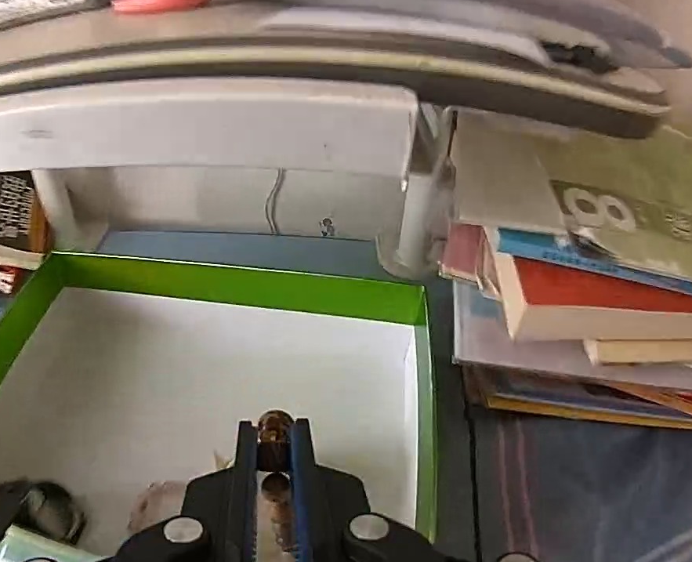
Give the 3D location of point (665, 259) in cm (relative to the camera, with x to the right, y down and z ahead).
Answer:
(16.4, -1.3, 20.6)

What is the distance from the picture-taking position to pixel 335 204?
0.491m

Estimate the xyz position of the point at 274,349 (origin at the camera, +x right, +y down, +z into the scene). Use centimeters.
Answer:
(-5.1, 4.9, 34.5)

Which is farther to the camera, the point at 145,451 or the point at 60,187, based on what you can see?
the point at 60,187

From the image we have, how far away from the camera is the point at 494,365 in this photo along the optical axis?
0.263 m

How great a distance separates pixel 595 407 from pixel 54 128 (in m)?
0.348

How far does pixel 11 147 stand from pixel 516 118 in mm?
176

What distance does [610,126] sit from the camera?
0.486ft

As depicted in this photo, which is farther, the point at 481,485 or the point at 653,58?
the point at 481,485

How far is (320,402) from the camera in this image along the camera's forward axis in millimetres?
320

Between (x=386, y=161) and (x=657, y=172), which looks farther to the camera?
(x=657, y=172)

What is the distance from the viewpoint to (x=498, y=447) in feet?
0.964

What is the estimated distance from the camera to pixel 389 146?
0.461ft

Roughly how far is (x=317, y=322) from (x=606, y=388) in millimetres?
221

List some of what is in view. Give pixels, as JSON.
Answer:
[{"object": "brown bead bracelet", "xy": [276, 486]}]

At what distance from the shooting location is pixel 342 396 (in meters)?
0.325

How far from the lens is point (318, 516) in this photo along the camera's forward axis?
3.23 inches

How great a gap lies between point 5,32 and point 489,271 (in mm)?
328
